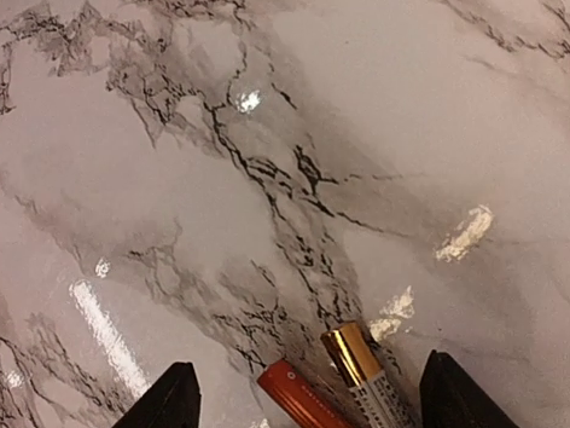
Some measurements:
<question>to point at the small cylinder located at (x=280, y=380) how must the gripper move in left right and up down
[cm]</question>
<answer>0.8 cm to the left, 0.6 cm down</answer>
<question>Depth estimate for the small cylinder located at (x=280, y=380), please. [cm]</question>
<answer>10.0 cm</answer>
